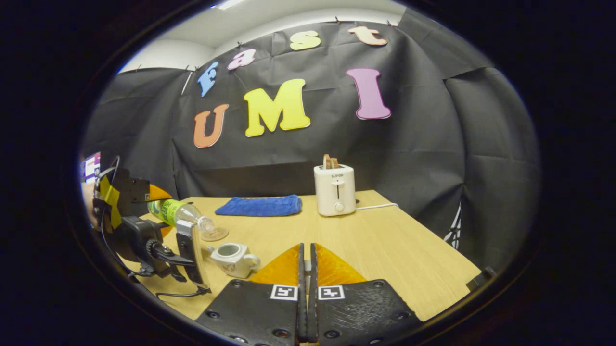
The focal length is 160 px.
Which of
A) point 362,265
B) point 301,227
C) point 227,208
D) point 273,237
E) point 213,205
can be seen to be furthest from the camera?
point 213,205

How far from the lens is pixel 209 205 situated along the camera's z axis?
0.626 meters

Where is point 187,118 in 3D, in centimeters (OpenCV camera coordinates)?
(-93.8, -50.8, 81.4)

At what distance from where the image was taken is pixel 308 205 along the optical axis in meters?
0.600

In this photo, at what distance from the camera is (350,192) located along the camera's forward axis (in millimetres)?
460

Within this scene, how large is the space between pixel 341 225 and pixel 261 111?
715mm

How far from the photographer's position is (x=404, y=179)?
1.965ft

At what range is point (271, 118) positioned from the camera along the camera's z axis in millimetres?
706

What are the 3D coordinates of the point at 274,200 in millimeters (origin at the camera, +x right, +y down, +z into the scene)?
(-145, 112, 622)

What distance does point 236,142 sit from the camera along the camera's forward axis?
75.4 cm

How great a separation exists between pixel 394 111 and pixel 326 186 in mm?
494

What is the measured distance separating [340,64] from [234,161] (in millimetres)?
827

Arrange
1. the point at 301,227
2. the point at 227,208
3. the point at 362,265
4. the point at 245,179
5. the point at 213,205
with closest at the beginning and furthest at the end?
the point at 362,265
the point at 301,227
the point at 227,208
the point at 213,205
the point at 245,179

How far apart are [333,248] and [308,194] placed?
17.69 inches

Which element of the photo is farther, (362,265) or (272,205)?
(272,205)

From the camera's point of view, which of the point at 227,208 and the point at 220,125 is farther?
the point at 220,125

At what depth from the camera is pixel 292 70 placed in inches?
25.54

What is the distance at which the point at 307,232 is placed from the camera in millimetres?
382

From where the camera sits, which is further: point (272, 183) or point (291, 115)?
point (272, 183)

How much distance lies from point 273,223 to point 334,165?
0.305m

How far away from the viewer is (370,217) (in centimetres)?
42.3

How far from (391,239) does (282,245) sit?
254 millimetres

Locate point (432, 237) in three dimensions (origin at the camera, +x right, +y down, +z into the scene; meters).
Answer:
(0.289, 0.161, 0.242)
